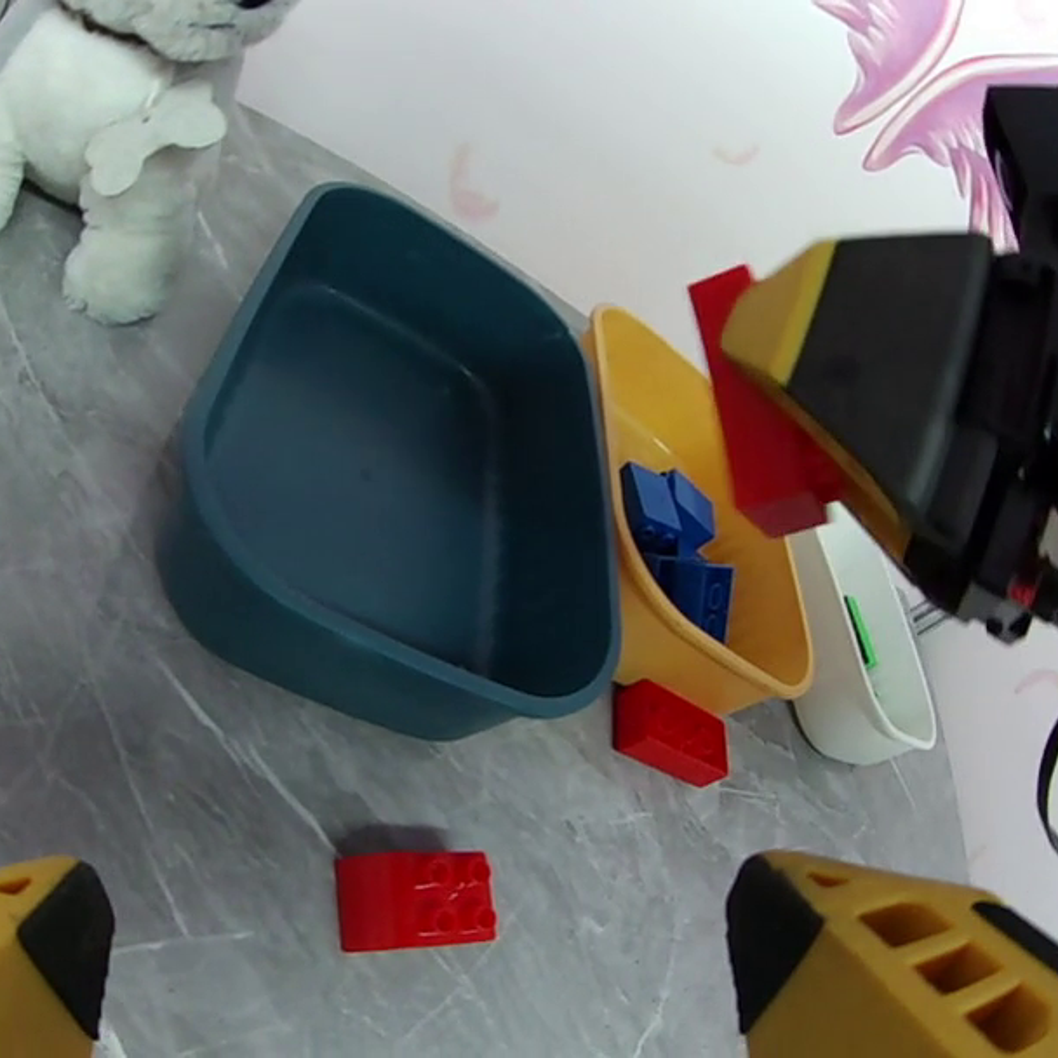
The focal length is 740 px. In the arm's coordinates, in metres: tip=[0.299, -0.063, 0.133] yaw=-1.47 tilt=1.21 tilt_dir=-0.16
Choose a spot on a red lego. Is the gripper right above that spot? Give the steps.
Red lego: pixel (397, 898)
Where the gripper would land: (175, 944)
Error right in the picture ~ 0.062 m
Error up in the picture ~ 0.022 m
Picture right, in the arm's axes = (cos(yaw), sin(yaw)) = (cos(-1.47), sin(-1.47)) = (0.101, -0.995)
Picture up, in the arm's axes = (-sin(yaw), cos(yaw)) = (0.995, 0.101)
Move = error right * picture right + error up * picture up = 0.062 * (0.101, -0.995) + 0.022 * (0.995, 0.101) = (0.028, -0.059) m
Goal = tip + move = (0.299, -0.063) + (0.028, -0.059) = (0.327, -0.122) m
Length of the move = sqrt(0.028**2 + (-0.059)**2) = 0.065 m
Lined up (within 0.02 m)? 0.065 >= 0.02, so no
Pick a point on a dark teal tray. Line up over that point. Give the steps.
Dark teal tray: pixel (388, 542)
Where the gripper would land: (175, 944)
Error right in the picture ~ 0.063 m
Error up in the picture ~ 0.167 m
Picture right, in the arm's axes = (cos(yaw), sin(yaw)) = (cos(-1.47), sin(-1.47)) = (0.101, -0.995)
Picture up, in the arm's axes = (-sin(yaw), cos(yaw)) = (0.995, 0.101)
Move = error right * picture right + error up * picture up = 0.063 * (0.101, -0.995) + 0.167 * (0.995, 0.101) = (0.173, -0.046) m
Goal = tip + move = (0.299, -0.063) + (0.173, -0.046) = (0.472, -0.109) m
Length of the move = sqrt(0.173**2 + (-0.046)**2) = 0.179 m
Lined up before moving (within 0.02 m)? 0.179 >= 0.02, so no
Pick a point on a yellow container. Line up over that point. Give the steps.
Yellow container: pixel (658, 402)
Where the gripper would land: (175, 944)
Error right in the picture ~ 0.249 m
Error up in the picture ~ 0.345 m
Picture right, in the arm's axes = (cos(yaw), sin(yaw)) = (cos(-1.47), sin(-1.47)) = (0.101, -0.995)
Picture up, in the arm's axes = (-sin(yaw), cos(yaw)) = (0.995, 0.101)
Move = error right * picture right + error up * picture up = 0.249 * (0.101, -0.995) + 0.345 * (0.995, 0.101) = (0.368, -0.213) m
Goal = tip + move = (0.299, -0.063) + (0.368, -0.213) = (0.667, -0.276) m
Length of the move = sqrt(0.368**2 + (-0.213)**2) = 0.425 m
Lined up before moving (within 0.02 m)? 0.425 >= 0.02, so no
